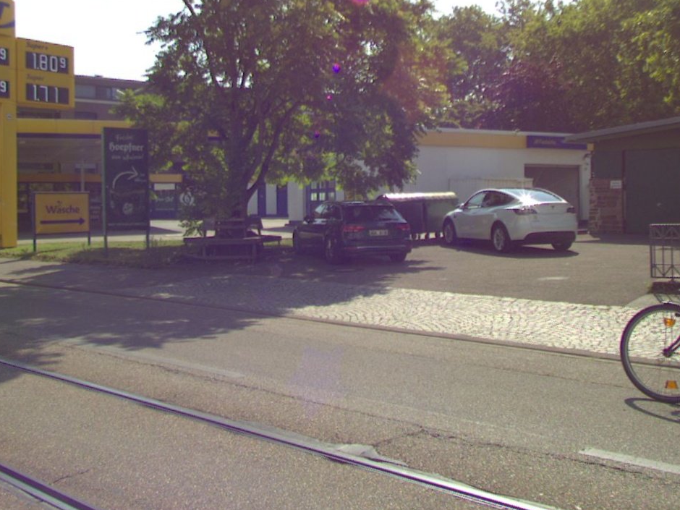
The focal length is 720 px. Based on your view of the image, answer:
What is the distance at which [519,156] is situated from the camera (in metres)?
35.5

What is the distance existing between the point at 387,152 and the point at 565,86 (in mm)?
26843

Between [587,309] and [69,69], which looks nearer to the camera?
[587,309]

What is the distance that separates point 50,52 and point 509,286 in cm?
1767

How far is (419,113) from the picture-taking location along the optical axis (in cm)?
1817

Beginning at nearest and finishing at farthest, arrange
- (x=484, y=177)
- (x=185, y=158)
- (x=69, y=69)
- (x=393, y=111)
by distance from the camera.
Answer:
(x=393, y=111) → (x=185, y=158) → (x=69, y=69) → (x=484, y=177)

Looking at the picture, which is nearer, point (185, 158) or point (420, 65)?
point (420, 65)

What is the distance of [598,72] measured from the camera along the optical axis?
47.0 metres

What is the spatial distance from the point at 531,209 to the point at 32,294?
454 inches

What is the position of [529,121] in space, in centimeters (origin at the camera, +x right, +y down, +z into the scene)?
(1100, -758, 4250)

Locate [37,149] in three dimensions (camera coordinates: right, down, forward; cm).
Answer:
(-1761, -595, 4056)

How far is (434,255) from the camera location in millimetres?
19082

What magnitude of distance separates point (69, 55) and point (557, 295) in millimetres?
18622

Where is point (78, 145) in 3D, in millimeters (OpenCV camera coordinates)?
(-14592, -5942, 39032)

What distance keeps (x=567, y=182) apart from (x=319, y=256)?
82.6ft

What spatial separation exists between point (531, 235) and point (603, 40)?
34601mm

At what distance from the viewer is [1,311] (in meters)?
10.3

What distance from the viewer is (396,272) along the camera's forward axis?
14.9 metres

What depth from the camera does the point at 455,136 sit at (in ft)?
110

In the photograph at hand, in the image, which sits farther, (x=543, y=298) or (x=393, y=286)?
(x=393, y=286)

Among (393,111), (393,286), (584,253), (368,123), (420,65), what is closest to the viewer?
(393,286)

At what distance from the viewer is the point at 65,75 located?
23.1 metres

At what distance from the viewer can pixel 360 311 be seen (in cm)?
1048
